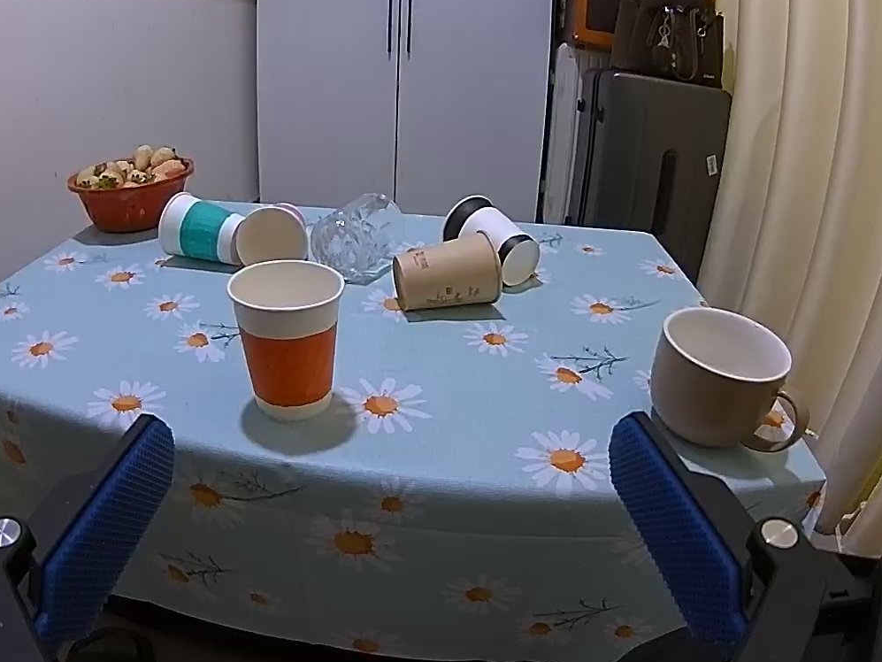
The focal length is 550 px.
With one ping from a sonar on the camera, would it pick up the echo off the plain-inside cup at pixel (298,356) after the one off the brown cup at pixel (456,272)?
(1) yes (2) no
2

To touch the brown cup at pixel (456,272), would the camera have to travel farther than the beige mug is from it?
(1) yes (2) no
1

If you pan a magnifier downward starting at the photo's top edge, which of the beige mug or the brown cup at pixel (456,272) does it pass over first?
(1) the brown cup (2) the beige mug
1

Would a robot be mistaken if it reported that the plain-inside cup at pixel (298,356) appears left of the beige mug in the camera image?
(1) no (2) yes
1

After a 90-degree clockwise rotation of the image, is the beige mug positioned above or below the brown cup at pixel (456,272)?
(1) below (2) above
1

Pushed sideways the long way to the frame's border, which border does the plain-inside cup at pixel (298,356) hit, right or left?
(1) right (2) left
1

